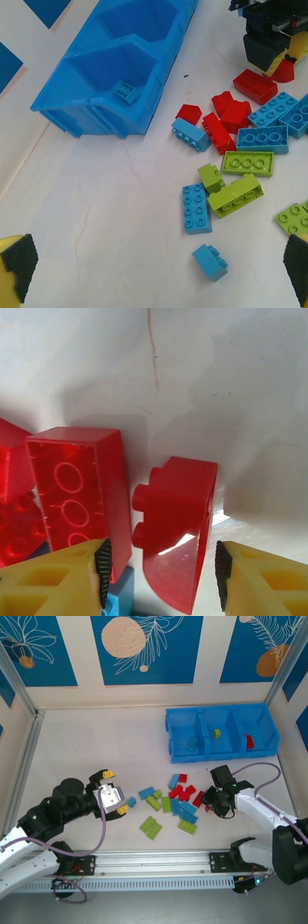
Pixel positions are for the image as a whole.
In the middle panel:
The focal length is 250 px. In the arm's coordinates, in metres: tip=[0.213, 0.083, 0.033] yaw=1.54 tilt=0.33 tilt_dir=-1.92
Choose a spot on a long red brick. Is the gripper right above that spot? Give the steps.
Long red brick: pixel (78, 494)
Where the gripper would land: (164, 552)
Offset right in the picture ≈ -0.036 m
Offset up in the picture ≈ 0.018 m
Picture right, in the arm's axes = (cos(yaw), sin(yaw)) = (cos(1.54), sin(1.54)) = (0.031, 1.000)
Picture up, in the arm's axes = (-sin(yaw), cos(yaw)) = (-1.000, 0.031)
Move = offset right × picture right + offset up × picture up = -0.036 × (0.031, 1.000) + 0.018 × (-1.000, 0.031) = (-0.019, -0.035) m
Goal = tip + move = (0.213, 0.083) + (-0.019, -0.035) = (0.194, 0.048) m
Distance to move = √((-0.019)² + (-0.035)²) = 0.040 m
Lined up (within 0.02 m)? 0.040 ≥ 0.02, so no
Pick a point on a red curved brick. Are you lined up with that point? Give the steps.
Red curved brick: pixel (178, 527)
Where the gripper would land: (164, 552)
Offset right in the picture ≈ 0.006 m
Offset up in the picture ≈ 0.017 m
Picture right, in the arm's axes = (cos(yaw), sin(yaw)) = (cos(1.54), sin(1.54)) = (0.031, 1.000)
Picture up, in the arm's axes = (-sin(yaw), cos(yaw)) = (-1.000, 0.031)
Move = offset right × picture right + offset up × picture up = 0.006 × (0.031, 1.000) + 0.017 × (-1.000, 0.031) = (-0.017, 0.007) m
Goal = tip + move = (0.213, 0.083) + (-0.017, 0.007) = (0.196, 0.090) m
Distance to move = √((-0.017)² + 0.007²) = 0.018 m
Lined up (within 0.02 m)? 0.018 < 0.02, so yes
